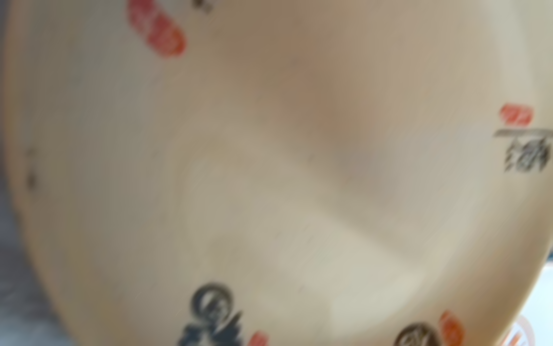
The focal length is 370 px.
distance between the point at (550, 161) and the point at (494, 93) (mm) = 28
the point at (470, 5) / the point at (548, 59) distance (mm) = 30
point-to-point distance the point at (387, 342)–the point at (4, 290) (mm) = 94
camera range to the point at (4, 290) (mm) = 87
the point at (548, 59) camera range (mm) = 106
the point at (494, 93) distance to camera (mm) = 108
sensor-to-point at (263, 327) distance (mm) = 91
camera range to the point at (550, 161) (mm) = 109
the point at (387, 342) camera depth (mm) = 100
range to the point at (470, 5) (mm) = 101
